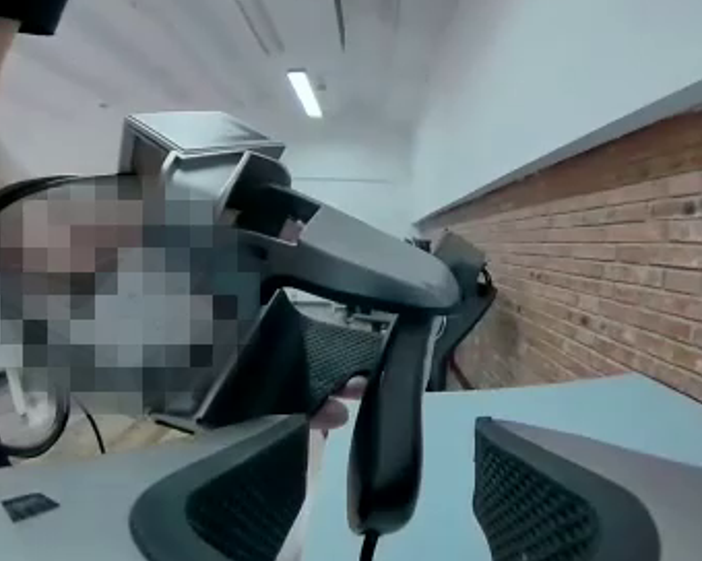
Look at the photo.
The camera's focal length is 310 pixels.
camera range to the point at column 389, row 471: 0.10 meters
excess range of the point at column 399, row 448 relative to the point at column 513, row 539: 0.03 meters
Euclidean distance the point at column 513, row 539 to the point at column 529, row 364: 1.46 meters
